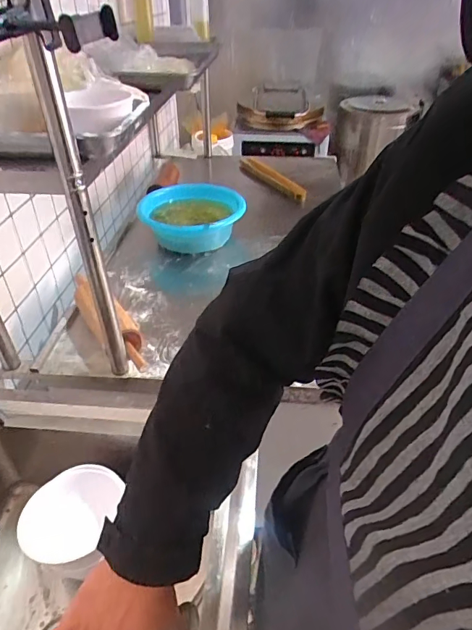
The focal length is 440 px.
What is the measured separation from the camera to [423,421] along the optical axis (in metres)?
0.242

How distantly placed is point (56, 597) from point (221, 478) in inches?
19.39

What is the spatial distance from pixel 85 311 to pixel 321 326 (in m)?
0.926

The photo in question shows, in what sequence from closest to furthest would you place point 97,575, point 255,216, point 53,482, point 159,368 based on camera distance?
point 97,575 → point 53,482 → point 159,368 → point 255,216

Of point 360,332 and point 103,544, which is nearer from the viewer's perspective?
point 360,332

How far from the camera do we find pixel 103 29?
1.719 ft

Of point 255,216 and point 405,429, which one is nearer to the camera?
point 405,429

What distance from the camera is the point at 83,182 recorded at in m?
0.715

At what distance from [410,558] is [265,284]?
8.71 inches

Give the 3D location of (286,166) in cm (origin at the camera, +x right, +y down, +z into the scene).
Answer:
(23.0, -67.7, 199.5)

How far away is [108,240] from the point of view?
1712mm

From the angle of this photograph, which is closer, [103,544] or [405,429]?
[405,429]

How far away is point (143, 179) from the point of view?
7.276 feet

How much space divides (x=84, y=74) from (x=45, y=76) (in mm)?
657

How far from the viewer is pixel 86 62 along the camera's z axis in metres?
1.127

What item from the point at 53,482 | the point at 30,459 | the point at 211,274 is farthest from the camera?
the point at 211,274

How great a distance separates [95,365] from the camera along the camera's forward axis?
3.225 ft

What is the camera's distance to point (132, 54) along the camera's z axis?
135.9 centimetres

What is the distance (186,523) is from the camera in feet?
1.352

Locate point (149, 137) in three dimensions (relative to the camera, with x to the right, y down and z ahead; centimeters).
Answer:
(-50.1, -102.6, 252.7)

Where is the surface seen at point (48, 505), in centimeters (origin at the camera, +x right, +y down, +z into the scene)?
(-28.1, 28.5, 65.1)

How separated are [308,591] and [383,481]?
0.155 metres

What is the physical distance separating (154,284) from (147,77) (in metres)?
0.557
